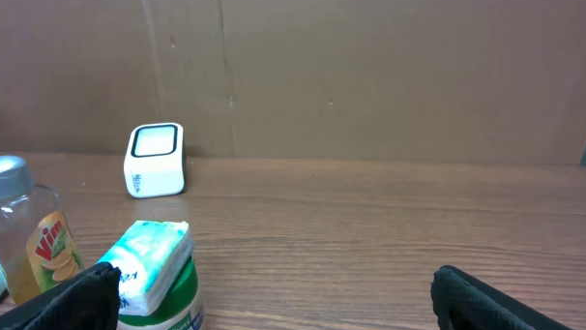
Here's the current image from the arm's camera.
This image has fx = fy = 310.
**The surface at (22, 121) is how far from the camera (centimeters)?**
68.1 cm

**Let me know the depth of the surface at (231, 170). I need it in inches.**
23.3 in

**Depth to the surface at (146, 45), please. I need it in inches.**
22.7 in

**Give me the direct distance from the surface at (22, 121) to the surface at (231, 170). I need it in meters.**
0.512 m

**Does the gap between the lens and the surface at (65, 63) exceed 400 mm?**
yes

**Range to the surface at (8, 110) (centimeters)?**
67.4 cm

